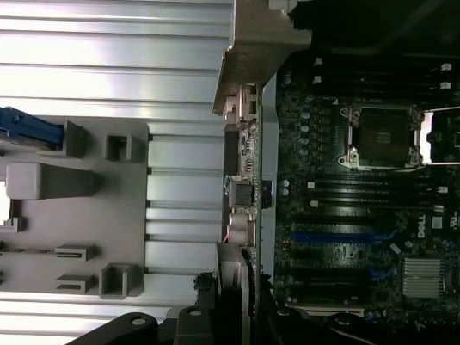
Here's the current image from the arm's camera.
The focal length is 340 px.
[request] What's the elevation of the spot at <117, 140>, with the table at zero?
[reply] approx. 3 cm
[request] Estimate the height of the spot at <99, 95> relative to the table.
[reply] approx. 0 cm
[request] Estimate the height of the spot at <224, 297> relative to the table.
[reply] approx. 27 cm
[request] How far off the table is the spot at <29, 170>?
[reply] approx. 14 cm
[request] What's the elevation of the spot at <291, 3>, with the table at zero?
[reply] approx. 16 cm
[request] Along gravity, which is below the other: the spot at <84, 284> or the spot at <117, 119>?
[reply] the spot at <117, 119>
